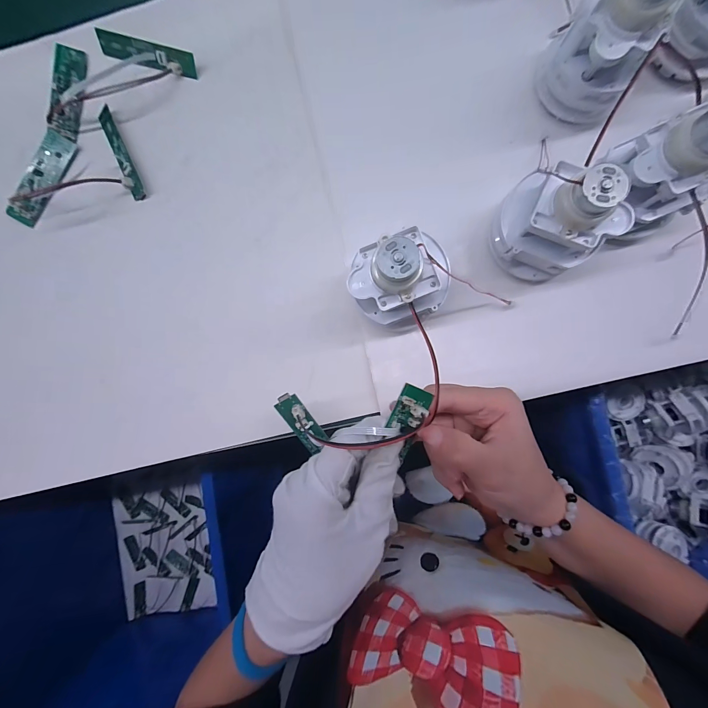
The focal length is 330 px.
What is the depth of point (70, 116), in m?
0.278
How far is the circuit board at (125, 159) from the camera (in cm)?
28.0
